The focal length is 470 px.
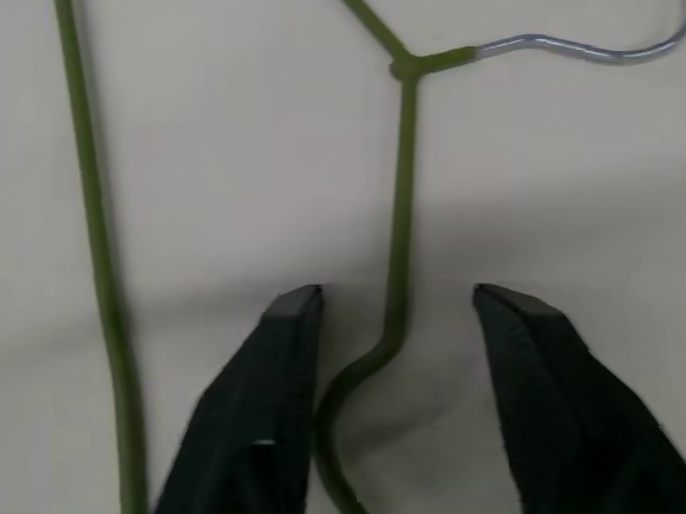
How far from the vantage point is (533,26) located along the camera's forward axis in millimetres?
124

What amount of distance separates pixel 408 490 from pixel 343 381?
0.025 meters

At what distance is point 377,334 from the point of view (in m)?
0.102

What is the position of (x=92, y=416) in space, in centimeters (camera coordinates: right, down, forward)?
(-5.3, 3.3, 9.9)

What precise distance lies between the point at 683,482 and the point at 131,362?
9.9 cm

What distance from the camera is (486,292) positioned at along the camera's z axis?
8.9 cm

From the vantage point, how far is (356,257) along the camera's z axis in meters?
0.107

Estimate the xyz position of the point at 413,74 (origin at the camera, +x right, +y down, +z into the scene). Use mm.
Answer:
(18, -47, 120)

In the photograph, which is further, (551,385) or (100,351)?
(100,351)

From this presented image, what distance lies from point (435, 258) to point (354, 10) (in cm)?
7.1

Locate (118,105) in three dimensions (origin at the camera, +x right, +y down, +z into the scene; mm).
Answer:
(-58, -39, 122)

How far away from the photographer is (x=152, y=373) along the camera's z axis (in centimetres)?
10.3

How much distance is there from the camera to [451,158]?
114 millimetres

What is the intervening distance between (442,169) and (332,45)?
43mm

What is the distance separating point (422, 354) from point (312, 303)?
3.0 cm

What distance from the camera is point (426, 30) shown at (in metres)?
0.123

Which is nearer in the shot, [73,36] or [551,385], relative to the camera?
[551,385]

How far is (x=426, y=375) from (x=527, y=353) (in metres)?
0.030

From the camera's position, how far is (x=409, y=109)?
11.8 cm

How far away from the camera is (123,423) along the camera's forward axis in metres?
0.098
